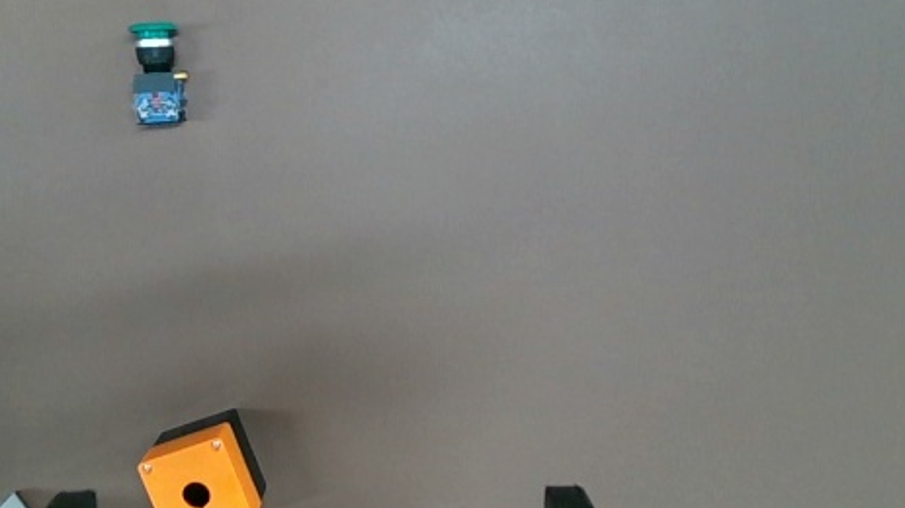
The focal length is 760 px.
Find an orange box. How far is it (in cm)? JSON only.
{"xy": [200, 473], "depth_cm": 59.8}
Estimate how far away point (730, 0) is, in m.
0.599
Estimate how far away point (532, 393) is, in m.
0.646
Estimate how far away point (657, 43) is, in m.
0.605
